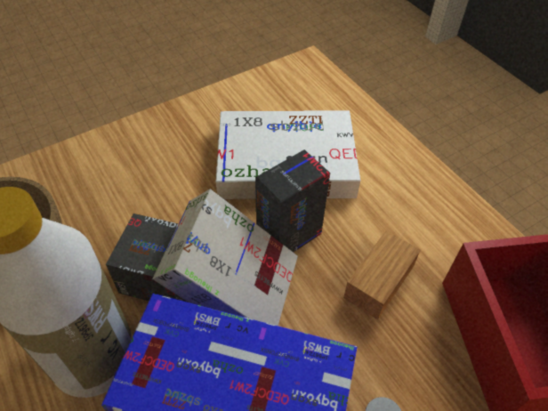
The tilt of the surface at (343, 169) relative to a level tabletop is 0°.
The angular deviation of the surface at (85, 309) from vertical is 0°.
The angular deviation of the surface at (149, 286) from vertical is 0°.
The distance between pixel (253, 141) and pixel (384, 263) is 16.1 cm.
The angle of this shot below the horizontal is 52°.
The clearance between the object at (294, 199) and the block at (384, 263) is 4.6 cm.
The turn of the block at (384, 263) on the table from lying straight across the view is 53°.
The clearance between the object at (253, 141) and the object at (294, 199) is 1.4 cm.
